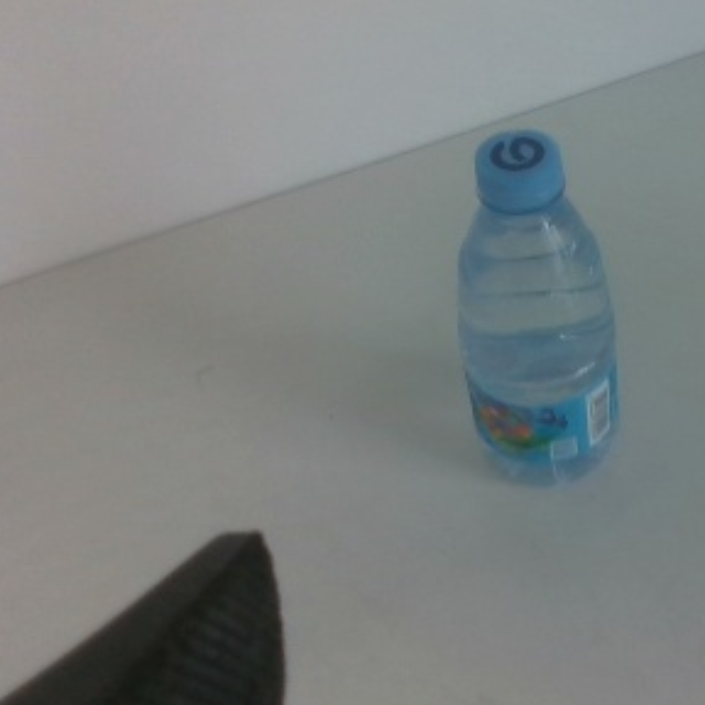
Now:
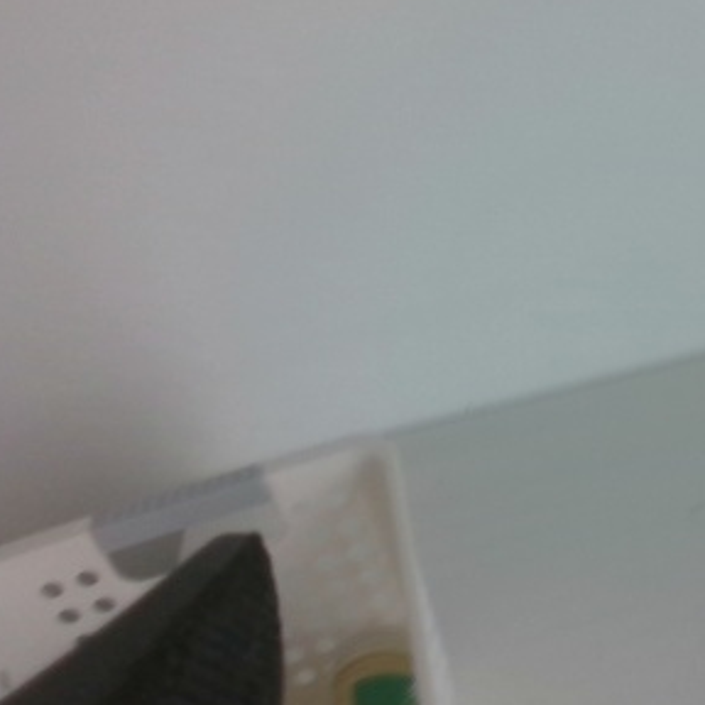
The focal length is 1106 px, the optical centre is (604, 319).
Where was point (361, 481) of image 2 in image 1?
out of view
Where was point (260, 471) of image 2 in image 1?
out of view
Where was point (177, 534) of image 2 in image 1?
out of view
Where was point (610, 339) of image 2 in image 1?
[74, 218]
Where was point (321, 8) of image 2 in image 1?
out of view
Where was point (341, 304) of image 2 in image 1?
out of view
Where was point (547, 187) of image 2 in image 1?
out of view
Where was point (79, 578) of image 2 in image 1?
out of view
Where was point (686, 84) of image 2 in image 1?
out of view
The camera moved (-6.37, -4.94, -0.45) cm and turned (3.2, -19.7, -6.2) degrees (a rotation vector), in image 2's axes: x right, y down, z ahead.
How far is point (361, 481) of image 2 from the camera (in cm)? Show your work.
In image 1: out of view, so can't triangulate
Estimated depth ≈ 46.4 cm
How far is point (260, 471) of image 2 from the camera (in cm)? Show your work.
In image 1: out of view, so can't triangulate
Estimated depth ≈ 46.4 cm
